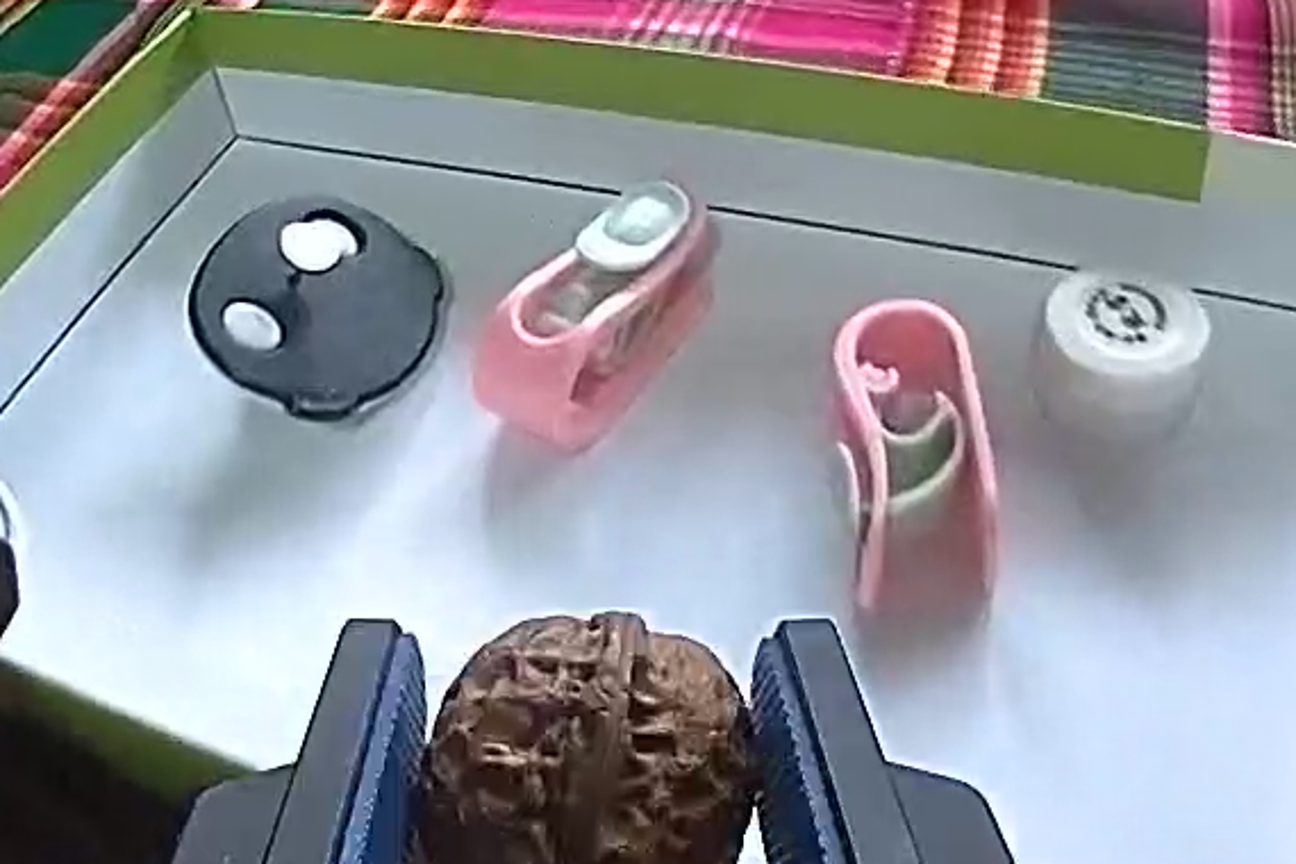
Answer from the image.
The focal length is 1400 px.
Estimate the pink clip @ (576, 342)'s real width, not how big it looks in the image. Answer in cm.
roughly 2.6 cm

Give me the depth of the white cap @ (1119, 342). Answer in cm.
roughly 20.1 cm

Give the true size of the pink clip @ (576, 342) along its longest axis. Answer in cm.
roughly 4.7 cm

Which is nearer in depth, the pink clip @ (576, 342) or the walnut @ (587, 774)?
the walnut

